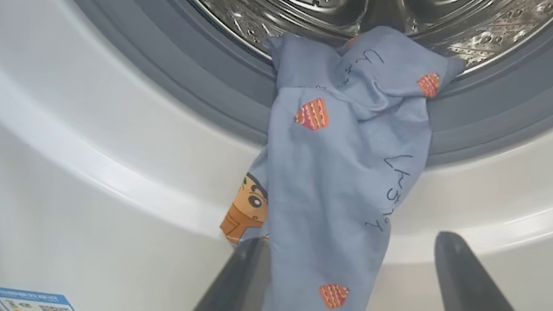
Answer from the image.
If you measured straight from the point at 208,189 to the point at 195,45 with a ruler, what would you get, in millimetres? 94 millimetres
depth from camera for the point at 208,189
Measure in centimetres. 30.8 centimetres
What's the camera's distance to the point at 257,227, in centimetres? 28.2 centimetres
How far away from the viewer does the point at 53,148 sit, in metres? 0.285 metres
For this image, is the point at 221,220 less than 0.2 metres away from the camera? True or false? false
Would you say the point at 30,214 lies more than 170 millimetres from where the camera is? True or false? true
